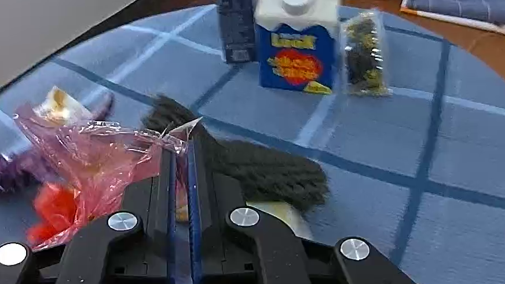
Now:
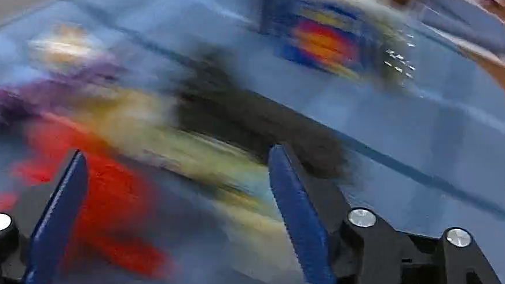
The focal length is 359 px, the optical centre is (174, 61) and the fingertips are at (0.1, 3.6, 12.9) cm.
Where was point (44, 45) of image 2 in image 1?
[38, 111]
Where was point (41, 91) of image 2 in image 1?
[39, 157]
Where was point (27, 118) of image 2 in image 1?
[30, 183]
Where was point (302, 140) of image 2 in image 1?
[268, 172]
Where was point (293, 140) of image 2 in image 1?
[259, 174]
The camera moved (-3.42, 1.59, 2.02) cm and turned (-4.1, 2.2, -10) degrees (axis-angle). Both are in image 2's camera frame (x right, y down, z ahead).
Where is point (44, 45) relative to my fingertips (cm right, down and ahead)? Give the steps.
Match in image 1: (38, 111)
Lens distortion: too large to triangulate
Depth by eye ≈ 31.7 cm
Right of the camera ≈ -12.0 cm
Down from the camera ≈ -1.5 cm
From the fingertips = (right, down, depth) - fingertips = (-12.0, -1.5, 31.7) - (0.1, 3.6, 12.9) = (-12.1, -5.1, 18.8) cm
Between the fingers? no
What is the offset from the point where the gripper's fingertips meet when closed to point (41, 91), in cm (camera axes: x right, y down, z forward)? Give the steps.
Match in image 1: (39, 157)
Lens distortion: too large to triangulate
Depth by eye ≈ 23.3 cm
Right of the camera ≈ -9.1 cm
Down from the camera ≈ 2.1 cm
From the fingertips = (right, down, depth) - fingertips = (-9.1, 2.1, 23.3) - (0.1, 3.6, 12.9) = (-9.2, -1.5, 10.4) cm
Between the fingers? no
